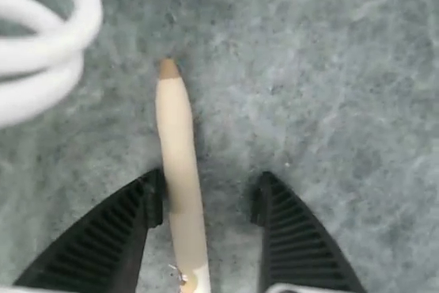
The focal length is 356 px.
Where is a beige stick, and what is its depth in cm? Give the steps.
Position in the image: (178, 150)
Endpoints: (168, 189), (199, 185)
Size in pixels = √((199 - 168)² + (189 - 185)²) = 31 px
Physical size ≈ 1.0 cm
Distance = focal length · physical size / size in pixels = 356 · 1.0 / 31 = 11.5 cm
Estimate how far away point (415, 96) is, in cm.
11.8
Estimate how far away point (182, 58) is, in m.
0.111
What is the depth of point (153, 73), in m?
0.111
